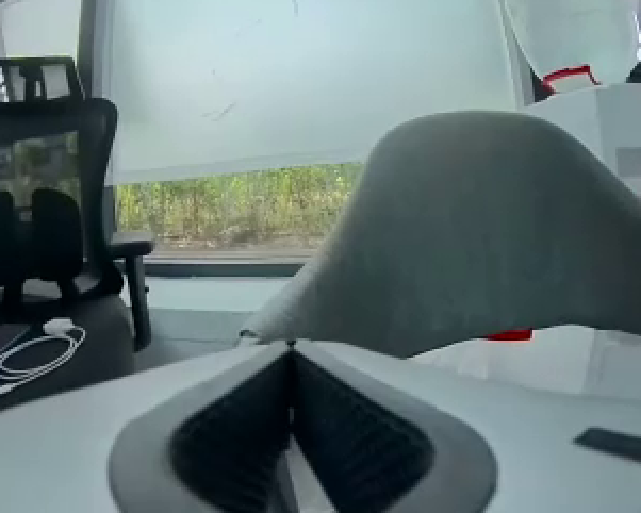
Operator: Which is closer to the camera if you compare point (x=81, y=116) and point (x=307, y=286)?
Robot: point (x=307, y=286)
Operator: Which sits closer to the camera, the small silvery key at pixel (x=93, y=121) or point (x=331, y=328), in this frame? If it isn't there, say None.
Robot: None
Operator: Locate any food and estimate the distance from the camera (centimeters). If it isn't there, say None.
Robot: None
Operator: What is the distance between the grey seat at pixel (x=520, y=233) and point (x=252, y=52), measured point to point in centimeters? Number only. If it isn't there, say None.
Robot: 107.9
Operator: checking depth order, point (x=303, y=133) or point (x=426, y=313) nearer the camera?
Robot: point (x=426, y=313)
